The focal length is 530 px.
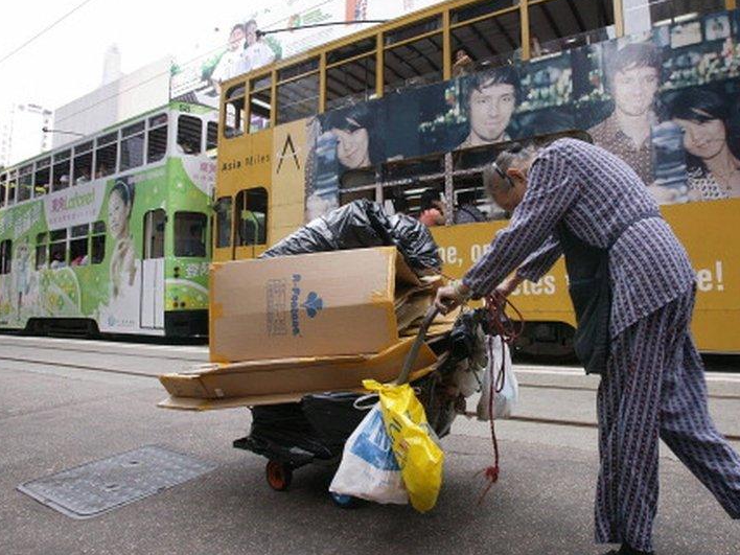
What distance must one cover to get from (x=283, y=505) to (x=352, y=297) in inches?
38.0

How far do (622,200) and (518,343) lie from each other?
4787 millimetres

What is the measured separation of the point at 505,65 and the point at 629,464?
224 inches

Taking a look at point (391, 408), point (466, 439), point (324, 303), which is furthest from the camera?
point (466, 439)

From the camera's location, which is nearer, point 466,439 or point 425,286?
point 425,286

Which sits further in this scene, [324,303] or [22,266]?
[22,266]

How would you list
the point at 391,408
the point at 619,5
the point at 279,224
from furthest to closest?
the point at 279,224
the point at 619,5
the point at 391,408

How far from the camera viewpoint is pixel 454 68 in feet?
21.5

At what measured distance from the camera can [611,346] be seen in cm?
156

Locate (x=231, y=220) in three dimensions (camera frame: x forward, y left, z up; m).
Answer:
(8.78, 2.23, 0.94)

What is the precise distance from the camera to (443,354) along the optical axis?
2198 millimetres

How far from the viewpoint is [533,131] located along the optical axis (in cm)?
589

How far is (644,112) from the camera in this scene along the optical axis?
527cm

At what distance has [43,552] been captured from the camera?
2.02 metres

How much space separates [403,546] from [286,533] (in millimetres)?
465

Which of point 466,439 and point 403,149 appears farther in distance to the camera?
point 403,149

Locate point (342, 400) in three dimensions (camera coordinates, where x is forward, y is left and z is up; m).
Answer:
(2.00, 0.10, -0.46)

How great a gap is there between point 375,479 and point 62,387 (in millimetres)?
5064

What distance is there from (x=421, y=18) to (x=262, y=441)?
603cm

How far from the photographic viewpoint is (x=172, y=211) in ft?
33.0

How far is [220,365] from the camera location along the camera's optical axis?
2459 mm

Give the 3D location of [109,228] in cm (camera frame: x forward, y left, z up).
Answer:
(1125, 528, 100)

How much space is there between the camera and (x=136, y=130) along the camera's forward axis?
1094 centimetres
